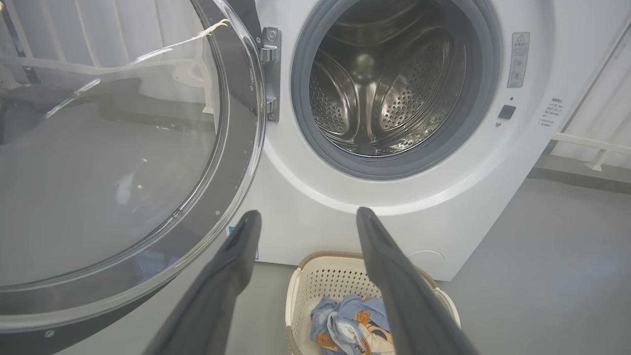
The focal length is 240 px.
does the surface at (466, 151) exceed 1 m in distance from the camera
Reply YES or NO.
NO
